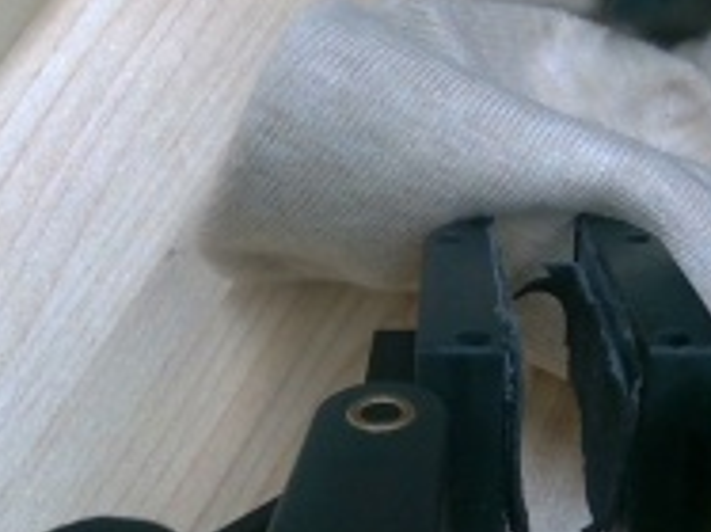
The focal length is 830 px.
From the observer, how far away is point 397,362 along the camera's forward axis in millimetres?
88

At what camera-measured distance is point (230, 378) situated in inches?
5.27

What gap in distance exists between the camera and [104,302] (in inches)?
5.42

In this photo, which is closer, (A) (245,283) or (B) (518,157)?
(B) (518,157)

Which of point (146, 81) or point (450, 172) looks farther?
point (146, 81)

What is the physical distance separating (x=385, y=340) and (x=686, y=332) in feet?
0.108

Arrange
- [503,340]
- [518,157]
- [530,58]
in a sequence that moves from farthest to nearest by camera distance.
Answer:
[530,58] → [518,157] → [503,340]

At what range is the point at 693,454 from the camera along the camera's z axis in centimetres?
7.5

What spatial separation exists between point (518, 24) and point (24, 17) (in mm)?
88

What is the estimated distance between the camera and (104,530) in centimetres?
6.7

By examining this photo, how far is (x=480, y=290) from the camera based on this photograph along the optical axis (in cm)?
8.7

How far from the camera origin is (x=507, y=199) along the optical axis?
0.101 m

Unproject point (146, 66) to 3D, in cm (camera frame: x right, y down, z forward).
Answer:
(-3.6, -3.5, 15.4)

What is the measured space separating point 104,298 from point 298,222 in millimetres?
45

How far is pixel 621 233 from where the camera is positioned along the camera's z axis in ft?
0.315

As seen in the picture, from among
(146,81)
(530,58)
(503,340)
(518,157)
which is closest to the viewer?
(503,340)

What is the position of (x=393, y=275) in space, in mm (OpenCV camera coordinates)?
(6, 1, 113)

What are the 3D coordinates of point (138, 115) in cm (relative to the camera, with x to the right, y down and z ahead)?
(-3.6, -2.6, 15.0)

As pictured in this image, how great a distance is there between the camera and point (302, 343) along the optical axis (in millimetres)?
136

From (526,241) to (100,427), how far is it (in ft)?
0.233

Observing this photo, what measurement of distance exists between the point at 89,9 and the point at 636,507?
0.130m

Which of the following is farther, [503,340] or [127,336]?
[127,336]

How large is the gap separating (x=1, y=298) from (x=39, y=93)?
0.122ft
